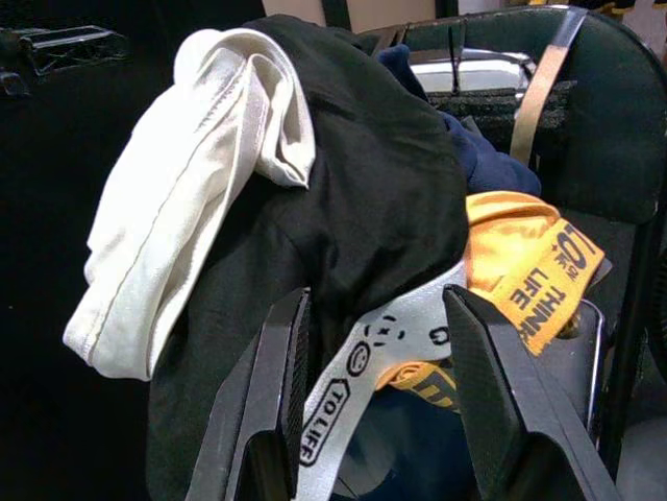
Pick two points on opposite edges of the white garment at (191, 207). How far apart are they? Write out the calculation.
True size ≈ 15.7 cm
Edge pixels: (98, 371), (281, 51)
Apparent size = √((281 − 98)² + (371 − 51)²) = 369 px
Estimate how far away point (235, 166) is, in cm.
16.3
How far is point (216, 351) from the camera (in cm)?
15.5
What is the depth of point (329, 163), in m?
0.19
